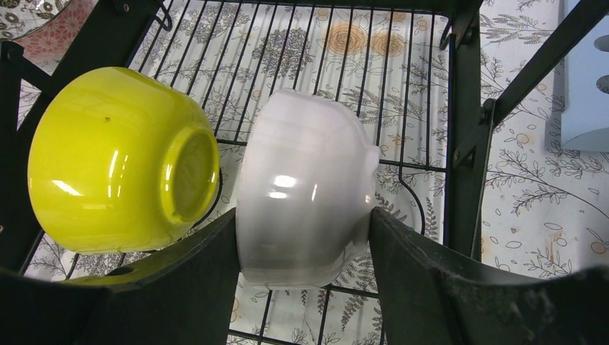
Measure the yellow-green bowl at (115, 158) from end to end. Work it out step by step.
Physical size ≈ 10.0 cm
Edges: (119, 68), (126, 252)
Apparent size = √((126 − 119)² + (252 − 68)²) = 184 px
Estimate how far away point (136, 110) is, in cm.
15.1
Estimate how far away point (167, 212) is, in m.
0.163
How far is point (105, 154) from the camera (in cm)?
14.0
